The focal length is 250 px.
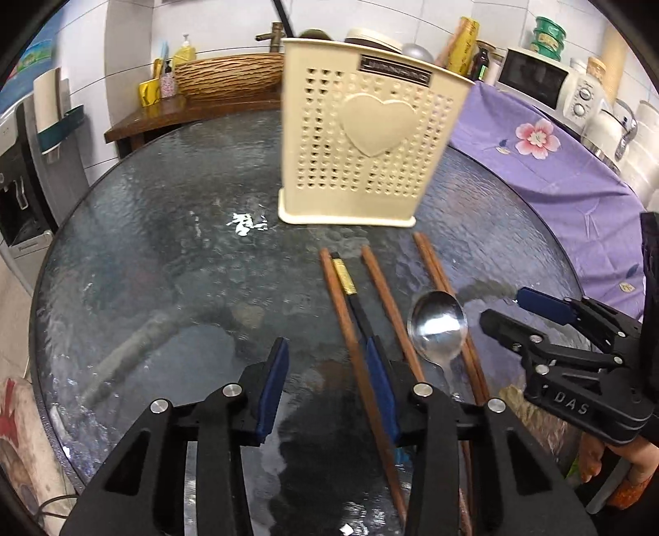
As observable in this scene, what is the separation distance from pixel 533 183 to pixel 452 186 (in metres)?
0.424

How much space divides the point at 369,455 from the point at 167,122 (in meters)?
0.806

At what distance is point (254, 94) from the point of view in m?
0.590

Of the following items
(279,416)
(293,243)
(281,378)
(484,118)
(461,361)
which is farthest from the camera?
(484,118)

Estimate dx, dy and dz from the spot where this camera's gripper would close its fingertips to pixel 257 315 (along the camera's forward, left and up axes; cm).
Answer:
(3.0, 4.7, 1.0)

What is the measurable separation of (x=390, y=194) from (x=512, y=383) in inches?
7.45

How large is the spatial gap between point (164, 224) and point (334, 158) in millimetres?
171

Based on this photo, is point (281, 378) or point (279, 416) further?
point (279, 416)

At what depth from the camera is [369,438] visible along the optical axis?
0.389ft

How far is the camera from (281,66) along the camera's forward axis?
557mm

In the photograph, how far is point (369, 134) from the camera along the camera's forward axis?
161 millimetres

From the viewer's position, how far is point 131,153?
0.310m

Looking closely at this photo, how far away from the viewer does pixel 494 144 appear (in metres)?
0.596

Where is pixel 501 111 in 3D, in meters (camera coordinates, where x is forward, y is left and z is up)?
(0.594, -0.611, 0.589)

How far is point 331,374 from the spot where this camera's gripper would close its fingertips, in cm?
2.5

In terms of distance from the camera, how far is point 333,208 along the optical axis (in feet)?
0.711

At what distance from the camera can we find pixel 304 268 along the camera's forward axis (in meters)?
0.191

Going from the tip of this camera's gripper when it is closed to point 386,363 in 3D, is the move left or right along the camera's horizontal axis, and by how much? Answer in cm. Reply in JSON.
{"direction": "right", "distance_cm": 2.3}

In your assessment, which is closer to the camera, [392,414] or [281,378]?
[392,414]

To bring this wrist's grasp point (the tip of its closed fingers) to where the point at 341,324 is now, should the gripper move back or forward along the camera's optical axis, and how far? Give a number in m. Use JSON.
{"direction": "forward", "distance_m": 0.031}

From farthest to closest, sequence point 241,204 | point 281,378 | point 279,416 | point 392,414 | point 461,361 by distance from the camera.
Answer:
point 241,204, point 461,361, point 279,416, point 281,378, point 392,414

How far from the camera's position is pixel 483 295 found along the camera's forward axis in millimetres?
199

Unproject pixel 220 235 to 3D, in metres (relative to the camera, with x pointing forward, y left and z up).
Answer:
(0.204, 0.095, 0.037)

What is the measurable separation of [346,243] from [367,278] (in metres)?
0.040

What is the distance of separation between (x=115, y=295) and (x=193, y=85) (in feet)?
2.271

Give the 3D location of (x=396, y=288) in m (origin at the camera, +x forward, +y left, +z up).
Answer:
(0.191, -0.052, -0.009)
